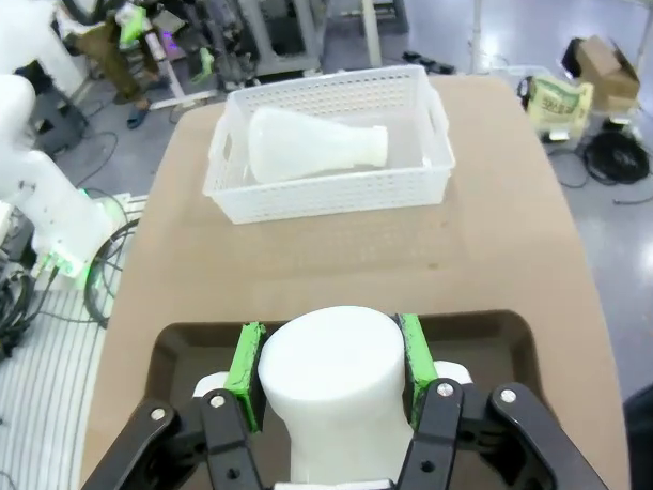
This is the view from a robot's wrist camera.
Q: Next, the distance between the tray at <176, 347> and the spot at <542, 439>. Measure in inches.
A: Roughly 15.6 in
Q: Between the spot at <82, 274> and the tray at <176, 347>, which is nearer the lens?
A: The tray at <176, 347>
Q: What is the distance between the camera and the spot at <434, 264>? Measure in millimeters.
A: Roughly 410 mm
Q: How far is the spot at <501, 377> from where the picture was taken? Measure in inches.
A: Roughly 12.9 in
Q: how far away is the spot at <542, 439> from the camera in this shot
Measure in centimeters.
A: Roughly 7.9 cm
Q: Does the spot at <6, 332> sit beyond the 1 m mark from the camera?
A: No
